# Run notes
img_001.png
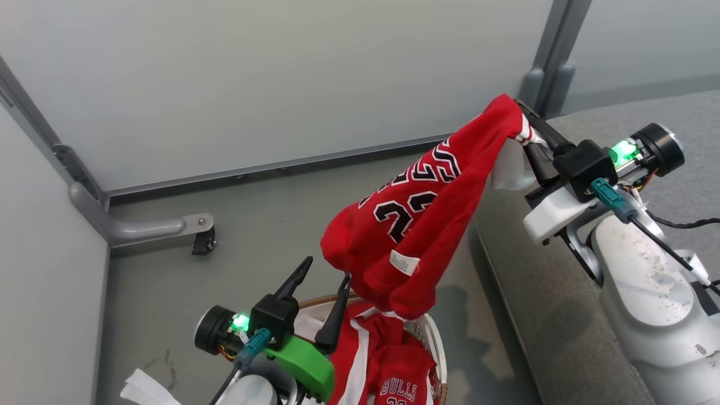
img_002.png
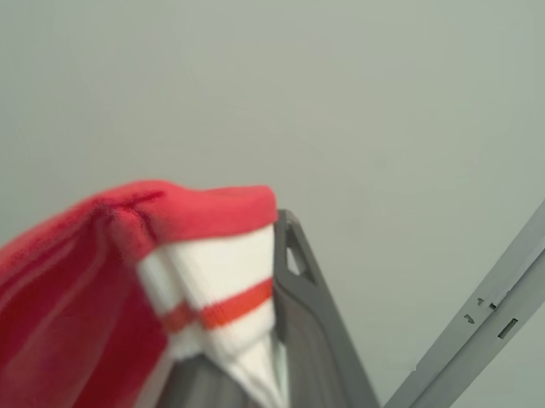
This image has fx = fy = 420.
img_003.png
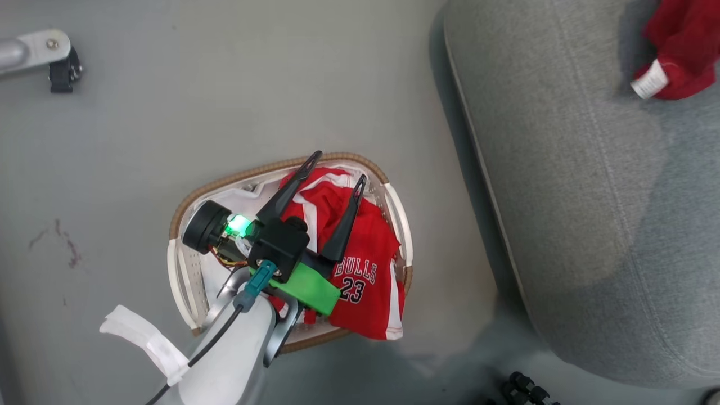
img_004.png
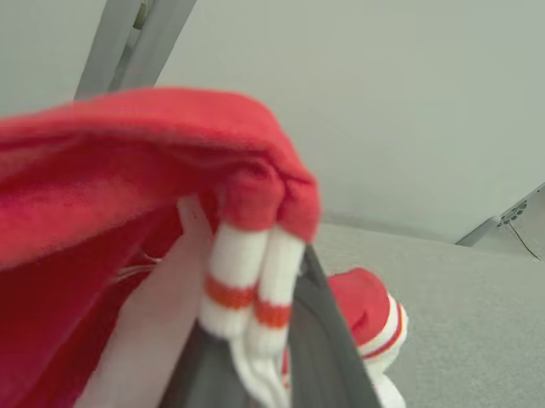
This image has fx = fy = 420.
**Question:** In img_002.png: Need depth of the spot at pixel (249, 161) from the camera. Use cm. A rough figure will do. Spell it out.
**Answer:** fifty-six centimetres

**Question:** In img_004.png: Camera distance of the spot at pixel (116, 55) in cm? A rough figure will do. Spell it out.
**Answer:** forty-four centimetres

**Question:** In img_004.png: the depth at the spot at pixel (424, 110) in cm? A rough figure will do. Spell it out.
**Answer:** sixty-five centimetres

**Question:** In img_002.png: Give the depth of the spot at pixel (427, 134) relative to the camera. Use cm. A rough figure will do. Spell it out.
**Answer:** fifty-three centimetres

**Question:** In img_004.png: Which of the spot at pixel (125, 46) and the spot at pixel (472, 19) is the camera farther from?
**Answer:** the spot at pixel (472, 19)

